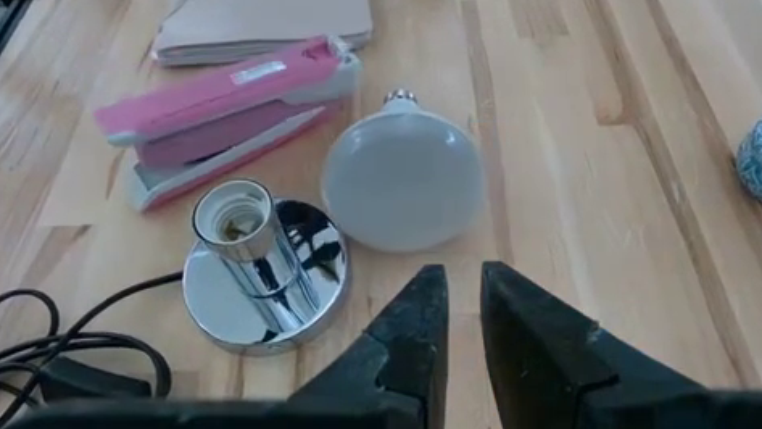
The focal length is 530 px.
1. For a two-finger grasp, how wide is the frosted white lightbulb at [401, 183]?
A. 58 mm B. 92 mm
B
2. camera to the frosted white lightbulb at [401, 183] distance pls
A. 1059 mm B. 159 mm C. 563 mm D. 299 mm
D
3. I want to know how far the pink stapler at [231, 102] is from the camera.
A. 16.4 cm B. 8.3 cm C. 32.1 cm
C
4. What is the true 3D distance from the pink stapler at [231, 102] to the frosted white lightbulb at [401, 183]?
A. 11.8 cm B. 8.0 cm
A
